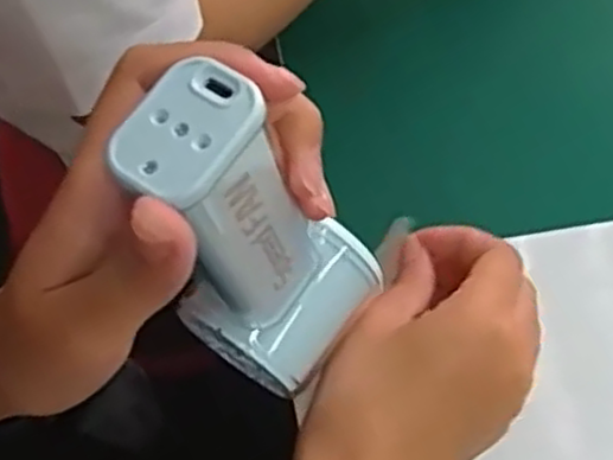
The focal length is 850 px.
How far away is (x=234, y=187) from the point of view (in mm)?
223

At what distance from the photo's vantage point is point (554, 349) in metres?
0.39

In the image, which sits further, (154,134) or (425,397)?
(425,397)

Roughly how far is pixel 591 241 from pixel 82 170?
0.26 m

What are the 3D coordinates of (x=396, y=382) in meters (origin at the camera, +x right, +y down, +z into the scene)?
(0.032, 0.054, 0.304)

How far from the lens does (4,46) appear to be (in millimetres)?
349

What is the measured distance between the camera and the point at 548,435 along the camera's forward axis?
14.57 inches

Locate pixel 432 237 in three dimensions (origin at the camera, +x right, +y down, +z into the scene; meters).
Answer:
(0.053, 0.003, 0.363)

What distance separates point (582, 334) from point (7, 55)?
0.911 ft

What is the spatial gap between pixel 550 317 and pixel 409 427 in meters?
0.12

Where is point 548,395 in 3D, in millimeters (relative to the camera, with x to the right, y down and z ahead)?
(106, 73, 377)

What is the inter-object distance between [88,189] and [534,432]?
0.767 ft

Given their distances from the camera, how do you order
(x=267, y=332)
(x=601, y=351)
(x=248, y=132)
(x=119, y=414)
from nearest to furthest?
(x=248, y=132) → (x=267, y=332) → (x=119, y=414) → (x=601, y=351)

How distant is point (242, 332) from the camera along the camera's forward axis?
298mm

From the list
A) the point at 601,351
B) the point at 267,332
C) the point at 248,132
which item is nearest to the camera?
the point at 248,132

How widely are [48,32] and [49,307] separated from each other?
14.6 cm

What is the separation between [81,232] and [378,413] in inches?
5.07

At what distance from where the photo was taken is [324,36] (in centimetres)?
46.5

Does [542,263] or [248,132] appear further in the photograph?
[542,263]

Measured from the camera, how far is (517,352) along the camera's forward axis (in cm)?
31.1

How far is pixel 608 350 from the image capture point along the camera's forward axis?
0.38 metres

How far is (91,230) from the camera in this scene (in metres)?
0.23
